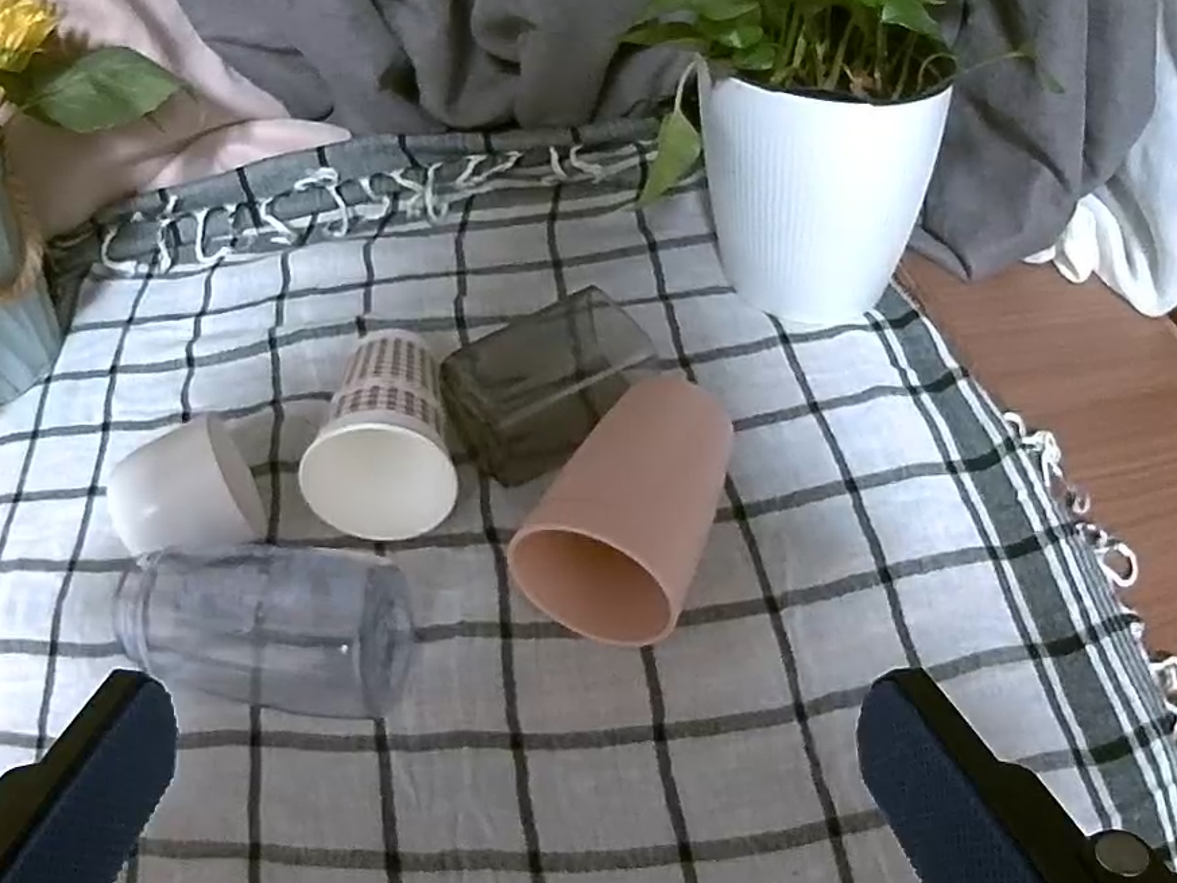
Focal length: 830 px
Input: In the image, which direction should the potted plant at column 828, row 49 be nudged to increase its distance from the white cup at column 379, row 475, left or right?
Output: right
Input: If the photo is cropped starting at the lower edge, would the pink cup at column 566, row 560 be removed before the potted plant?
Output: yes
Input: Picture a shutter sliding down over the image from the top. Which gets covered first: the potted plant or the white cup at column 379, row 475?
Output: the potted plant
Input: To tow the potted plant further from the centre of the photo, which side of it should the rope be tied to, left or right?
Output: right
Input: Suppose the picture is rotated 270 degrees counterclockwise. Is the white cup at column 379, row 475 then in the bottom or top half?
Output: top
